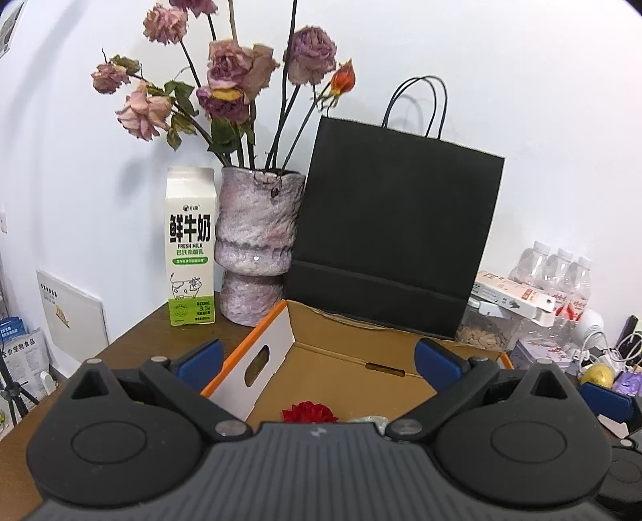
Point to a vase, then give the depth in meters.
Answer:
[257,249], 0.404 meters

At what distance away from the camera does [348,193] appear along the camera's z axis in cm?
37.6

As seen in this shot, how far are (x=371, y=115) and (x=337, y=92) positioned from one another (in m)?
0.23

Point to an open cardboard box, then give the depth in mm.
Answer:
(361, 373), 393 mm

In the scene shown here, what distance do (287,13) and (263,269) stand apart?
0.46 metres

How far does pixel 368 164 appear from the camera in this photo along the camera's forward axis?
0.36m

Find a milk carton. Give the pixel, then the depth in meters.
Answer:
(191,249), 0.389 meters

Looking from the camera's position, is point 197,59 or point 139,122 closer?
point 139,122

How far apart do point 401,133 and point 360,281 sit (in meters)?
0.20

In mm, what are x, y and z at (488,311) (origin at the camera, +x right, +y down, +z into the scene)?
(241, 62, 377)

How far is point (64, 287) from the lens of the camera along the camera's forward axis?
0.69 m

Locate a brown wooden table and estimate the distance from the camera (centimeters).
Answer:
[169, 345], 37.3 centimeters

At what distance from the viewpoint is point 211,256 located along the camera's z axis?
16.06 inches

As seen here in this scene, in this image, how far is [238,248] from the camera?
0.40 metres

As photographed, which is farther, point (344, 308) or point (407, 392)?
point (344, 308)

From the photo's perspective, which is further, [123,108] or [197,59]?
[197,59]

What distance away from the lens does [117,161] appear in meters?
0.54

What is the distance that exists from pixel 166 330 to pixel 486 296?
0.48 metres

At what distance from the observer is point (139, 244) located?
589 millimetres

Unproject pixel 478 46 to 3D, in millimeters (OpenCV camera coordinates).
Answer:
(275, -381, 354)

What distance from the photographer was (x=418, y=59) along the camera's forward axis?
387 mm
